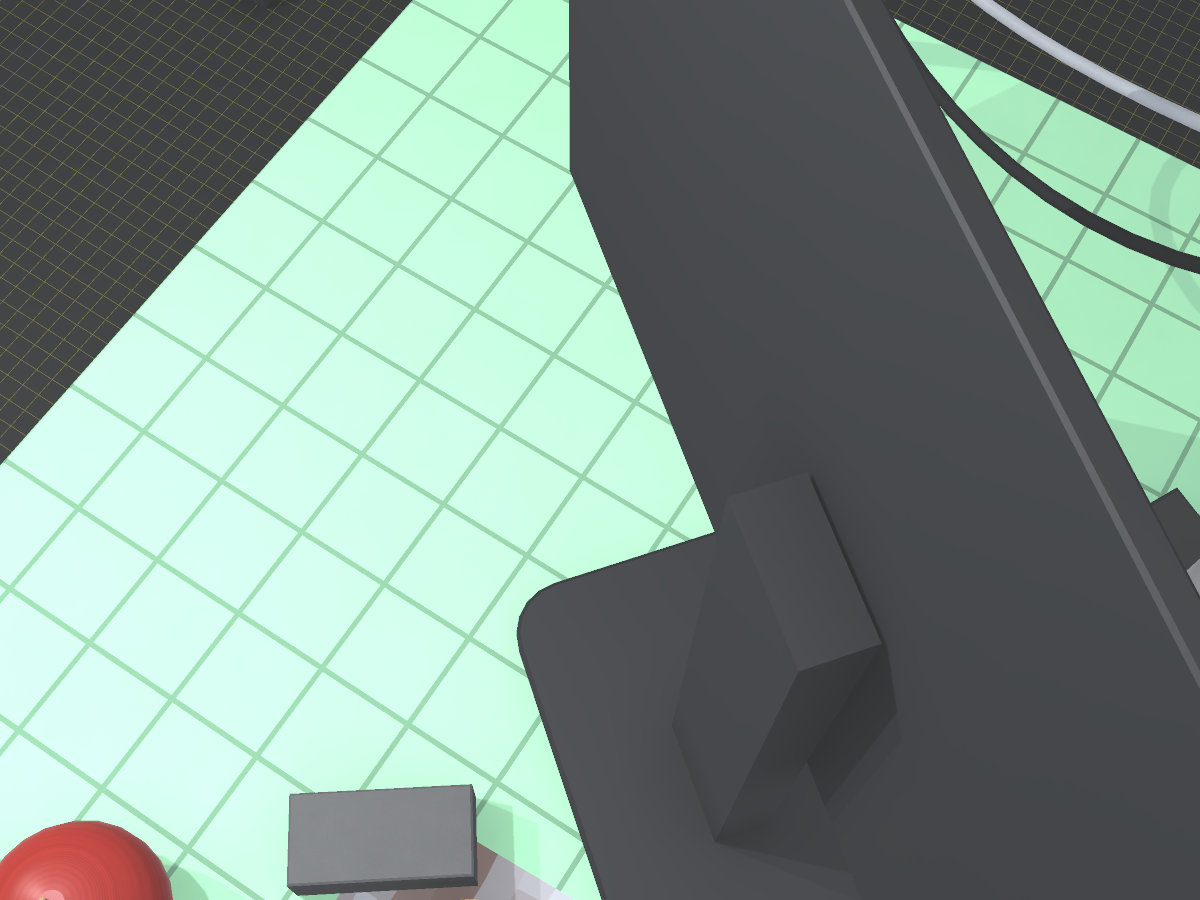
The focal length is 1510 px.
Estimate how far from the lens the surface at (455, 880) is. Answer: About 0.644 meters from the camera.
What is the true 3D distance from the surface at (543, 232) to the block at (382, 840)? Answer: Roughly 0.331 meters in a straight line.
Please compute the straight-line distance between the surface at (312, 821) and the surface at (841, 862). Answer: About 0.230 meters, straight-line.
What's the z-distance of the block at (382, 840) from the camera? Answer: Around 0.641 meters.
Quick one: depth of the surface at (389, 474)? Answer: The depth is 0.743 meters.
I want the one farther from the camera, the surface at (128, 429) or the surface at (312, 821). Answer: the surface at (128, 429)
Give me the depth of the surface at (543, 232). Answer: 0.802 meters from the camera.
I'd like the distance from the camera to the surface at (841, 862). Answer: I'd estimate 0.659 meters.
